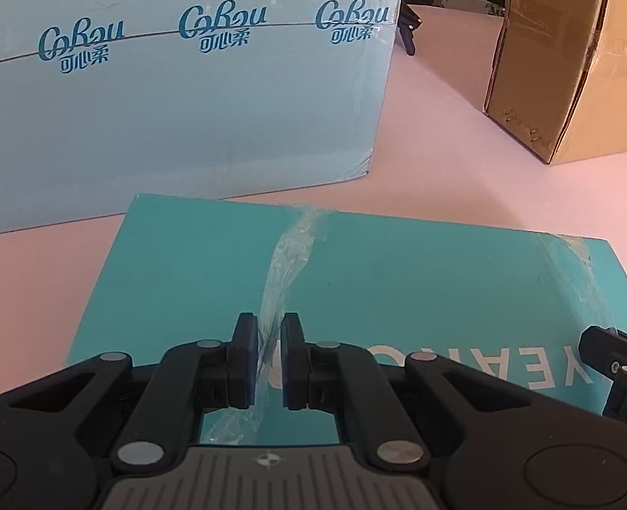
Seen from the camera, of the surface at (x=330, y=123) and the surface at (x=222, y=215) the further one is the surface at (x=330, y=123).
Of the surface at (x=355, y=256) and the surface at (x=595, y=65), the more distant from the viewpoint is the surface at (x=595, y=65).
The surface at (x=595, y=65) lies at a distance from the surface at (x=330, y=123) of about 28.3 centimetres.
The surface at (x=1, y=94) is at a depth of 20.8 centimetres.
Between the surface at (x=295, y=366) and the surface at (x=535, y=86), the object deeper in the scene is the surface at (x=535, y=86).
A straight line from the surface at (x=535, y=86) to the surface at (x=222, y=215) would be 38.0 centimetres long.
